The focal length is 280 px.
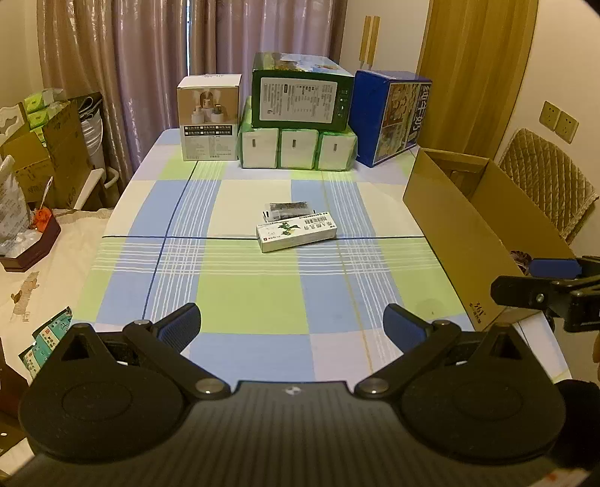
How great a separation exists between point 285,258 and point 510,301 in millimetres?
331

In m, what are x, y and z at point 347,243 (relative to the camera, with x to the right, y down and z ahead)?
(0.094, 0.008, 0.472)

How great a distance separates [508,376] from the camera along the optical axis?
0.166ft

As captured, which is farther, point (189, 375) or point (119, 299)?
point (119, 299)

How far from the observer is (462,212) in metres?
0.382

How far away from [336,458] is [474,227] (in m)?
0.415

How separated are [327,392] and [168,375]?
4.1 cm

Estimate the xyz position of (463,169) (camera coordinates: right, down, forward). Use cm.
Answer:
(38.1, -15.3, 52.9)

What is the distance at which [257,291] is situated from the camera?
1.273 feet

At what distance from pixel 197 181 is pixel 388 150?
483 millimetres

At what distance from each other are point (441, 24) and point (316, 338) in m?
0.900

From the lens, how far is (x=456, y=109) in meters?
0.775

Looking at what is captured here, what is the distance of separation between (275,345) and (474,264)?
12.21 inches

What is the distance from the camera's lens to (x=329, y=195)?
56.6 cm

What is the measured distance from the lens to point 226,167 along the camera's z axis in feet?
2.004

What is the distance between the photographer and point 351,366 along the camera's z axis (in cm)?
31.3

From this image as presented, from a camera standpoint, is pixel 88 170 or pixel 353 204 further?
pixel 88 170

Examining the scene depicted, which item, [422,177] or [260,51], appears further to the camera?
[260,51]

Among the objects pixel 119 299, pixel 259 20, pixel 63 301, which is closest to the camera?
pixel 119 299

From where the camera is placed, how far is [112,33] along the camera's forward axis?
95.3 centimetres

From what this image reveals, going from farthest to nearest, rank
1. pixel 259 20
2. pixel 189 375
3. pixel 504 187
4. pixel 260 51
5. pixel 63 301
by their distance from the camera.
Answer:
pixel 260 51, pixel 259 20, pixel 63 301, pixel 504 187, pixel 189 375

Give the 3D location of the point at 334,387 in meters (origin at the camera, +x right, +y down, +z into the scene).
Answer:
(0.010, 0.036, 0.060)

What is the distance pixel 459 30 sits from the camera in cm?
57.2
